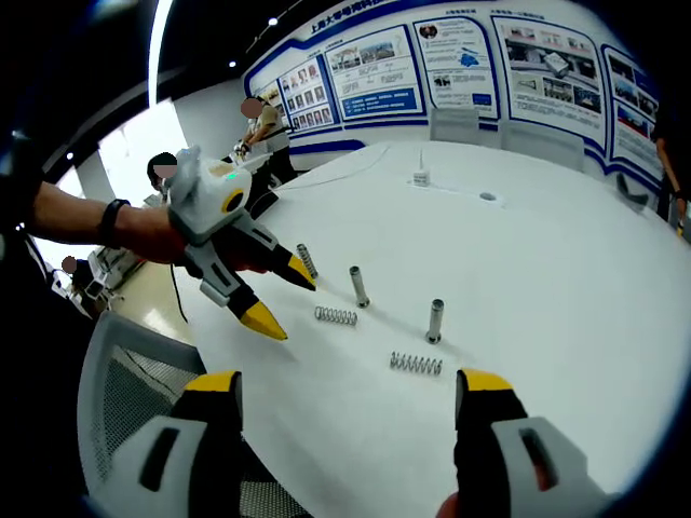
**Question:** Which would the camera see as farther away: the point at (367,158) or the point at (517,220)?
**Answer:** the point at (367,158)

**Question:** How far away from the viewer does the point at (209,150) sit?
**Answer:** 3.343 m

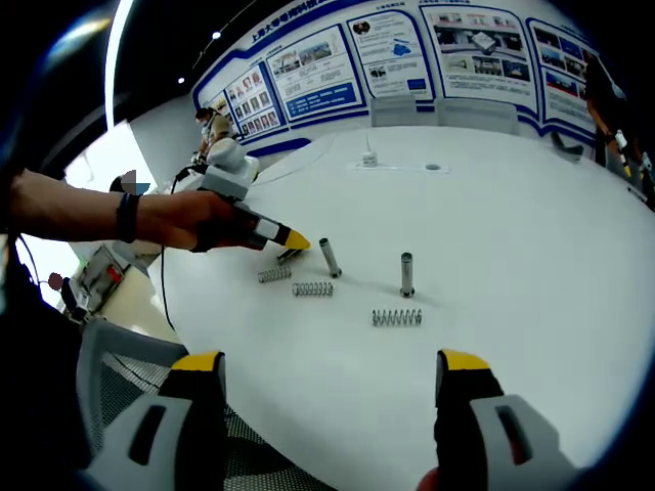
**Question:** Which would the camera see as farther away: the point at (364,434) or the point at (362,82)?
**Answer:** the point at (362,82)

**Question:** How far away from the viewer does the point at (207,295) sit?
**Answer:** 0.333 m

